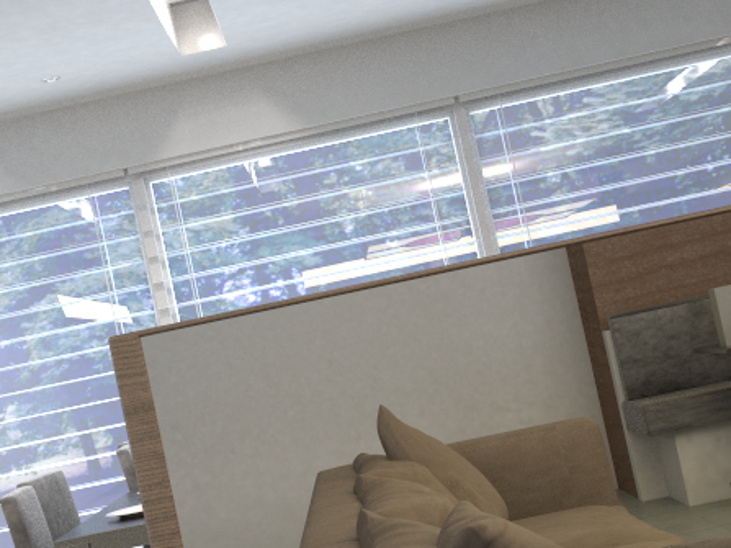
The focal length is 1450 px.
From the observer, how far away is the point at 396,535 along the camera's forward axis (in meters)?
1.07

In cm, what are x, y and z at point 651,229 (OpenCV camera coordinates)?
(21, -3, 108)

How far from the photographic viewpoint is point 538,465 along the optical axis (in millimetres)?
1073

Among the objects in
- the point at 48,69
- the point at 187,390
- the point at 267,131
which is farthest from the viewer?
the point at 267,131

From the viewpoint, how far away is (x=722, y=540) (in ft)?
3.52

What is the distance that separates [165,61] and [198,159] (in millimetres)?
759

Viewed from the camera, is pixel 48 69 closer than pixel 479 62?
Yes

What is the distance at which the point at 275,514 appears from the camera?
107cm

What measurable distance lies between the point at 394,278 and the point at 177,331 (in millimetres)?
167

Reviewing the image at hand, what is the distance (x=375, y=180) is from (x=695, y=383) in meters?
6.60

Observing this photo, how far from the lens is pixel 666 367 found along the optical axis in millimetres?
1078

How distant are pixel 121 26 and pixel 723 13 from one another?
10.6ft

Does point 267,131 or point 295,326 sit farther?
point 267,131

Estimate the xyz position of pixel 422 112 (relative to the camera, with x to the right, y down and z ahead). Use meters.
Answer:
(0.30, -0.85, 7.68)

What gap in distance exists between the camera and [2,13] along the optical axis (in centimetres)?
556

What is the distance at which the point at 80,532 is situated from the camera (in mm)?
3651

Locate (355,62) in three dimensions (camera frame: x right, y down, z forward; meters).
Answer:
(-0.06, -1.10, 7.60)

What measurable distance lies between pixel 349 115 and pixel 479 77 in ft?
2.32

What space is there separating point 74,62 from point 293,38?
1.14 metres

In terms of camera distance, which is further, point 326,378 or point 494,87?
point 494,87

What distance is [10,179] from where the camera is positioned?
755 cm

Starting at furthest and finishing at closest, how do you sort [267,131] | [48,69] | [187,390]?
1. [267,131]
2. [48,69]
3. [187,390]

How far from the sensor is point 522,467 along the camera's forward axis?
1073 mm
